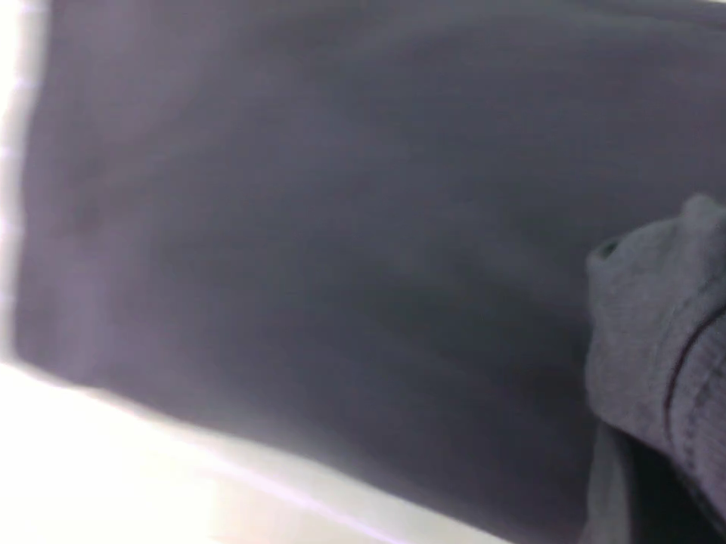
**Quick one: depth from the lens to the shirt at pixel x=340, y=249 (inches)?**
12.4 inches

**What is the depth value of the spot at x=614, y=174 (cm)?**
28.3 centimeters

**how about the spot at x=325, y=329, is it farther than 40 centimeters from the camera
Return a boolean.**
false

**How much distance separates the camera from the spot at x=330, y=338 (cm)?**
31.2 centimeters

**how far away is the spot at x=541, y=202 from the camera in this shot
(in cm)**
29.0 centimeters

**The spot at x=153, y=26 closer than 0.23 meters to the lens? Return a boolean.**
false

